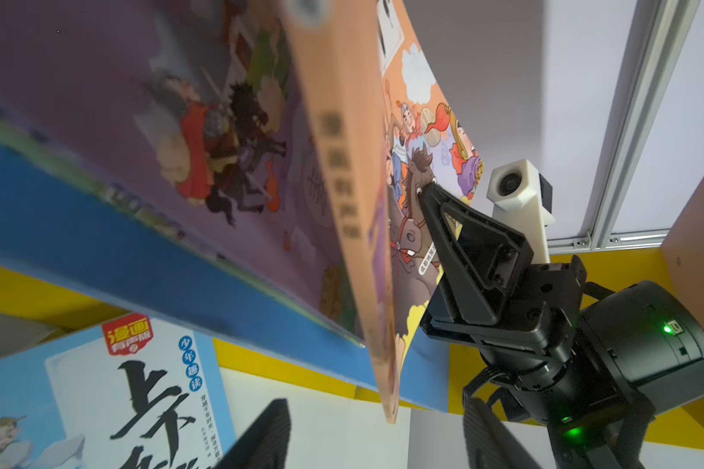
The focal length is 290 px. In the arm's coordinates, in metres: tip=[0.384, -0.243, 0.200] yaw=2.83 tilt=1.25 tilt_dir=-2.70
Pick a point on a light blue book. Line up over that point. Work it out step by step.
Light blue book: pixel (94, 420)
Spot straight below the gripper: (107, 378)
Gap right in the image ≈ -0.002 m
Gap up in the image ≈ -0.020 m
Image right, in the arm's axes = (cos(yaw), sin(yaw)) = (cos(2.83), sin(2.83)) = (-0.952, 0.307)
Image up, in the arm's axes = (-sin(yaw), cos(yaw)) = (-0.307, -0.952)
Move = gap right × image right + gap up × image up = -0.002 × (-0.952, 0.307) + (-0.020) × (-0.307, -0.952) = (0.008, 0.018) m
Target = tip + move = (0.384, -0.243) + (0.008, 0.018) = (0.392, -0.225) m
Length of the move = √(0.008² + 0.018²) = 0.01970 m
Lined up to begin with (within 0.02 m)? 0.01970 < 0.02, so yes
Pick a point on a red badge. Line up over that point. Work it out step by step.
Red badge: pixel (129, 332)
Spot straight below the gripper: (107, 378)
Gap right in the image ≈ 0.007 m
Gap up in the image ≈ 0.023 m
Image right, in the arm's axes = (cos(yaw), sin(yaw)) = (cos(2.83), sin(2.83)) = (-0.952, 0.307)
Image up, in the arm's axes = (-sin(yaw), cos(yaw)) = (-0.307, -0.952)
Move = gap right × image right + gap up × image up = 0.007 × (-0.952, 0.307) + 0.023 × (-0.307, -0.952) = (-0.014, -0.020) m
Target = tip + move = (0.384, -0.243) + (-0.014, -0.020) = (0.370, -0.263) m
Length of the move = √((-0.014)² + (-0.020)²) = 0.024 m
Lined up to begin with (within 0.02 m)? 0.024 ≥ 0.02, so no
